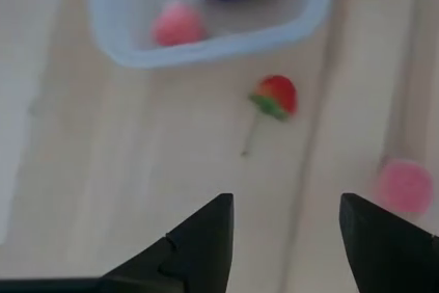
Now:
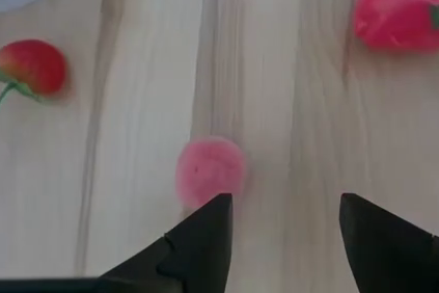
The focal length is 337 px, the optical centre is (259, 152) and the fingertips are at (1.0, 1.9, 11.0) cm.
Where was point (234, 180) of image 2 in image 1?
[430, 195]
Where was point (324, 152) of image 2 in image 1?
out of view
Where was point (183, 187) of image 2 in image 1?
[383, 197]
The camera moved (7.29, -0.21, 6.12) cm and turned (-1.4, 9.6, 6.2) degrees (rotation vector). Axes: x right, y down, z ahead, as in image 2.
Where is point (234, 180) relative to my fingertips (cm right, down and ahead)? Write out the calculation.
In image 1: (430, 195)
Lens distortion: small
Corrected for the turn = (430, 195) rotated by (1.4, -9.6, -6.2) degrees = (367, 170)
Shift in x = 367 - 234 = 133 px
Pixels from centre = 367 - 259 = 108 px
Depth = (focal length * move right - pixels from centre * move ahead) / shift = (337 * 7.29 - 108 * 6.12) / 133 = (2456.73 - 660.96) / 133 = 1795.77 / 133 = 13.5 cm
Right of the camera = (x - centre x) * depth / focal length = (234 - 259) * 13.5 / 337 = -1.0 cm
Down from the camera = (y - centre y) * depth / focal length = (180 - 152) * 13.5 / 337 = 1.1 cm
From the fingertips = (right, down, depth) - fingertips = (-1.0, 1.1, 13.5) - (1.0, 1.9, 11.0) = (-2.0, -0.8, 2.5) cm
Between the fingers? no
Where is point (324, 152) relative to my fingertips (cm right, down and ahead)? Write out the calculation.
In image 1: out of view, so can't triangulate
Depth by eye ~ 15.8 cm
Right of the camera = (x - centre x) * depth / focal length = (324 - 259) * 15.8 / 337 = 3.0 cm
Down from the camera = (y - centre y) * depth / focal length = (152 - 152) * 15.8 / 337 = 0.0 cm
From the fingertips = (right, down, depth) - fingertips = (3.0, 0.0, 15.8) - (1.0, 1.9, 11.0) = (2.0, -1.9, 4.8) cm
Between the fingers? no
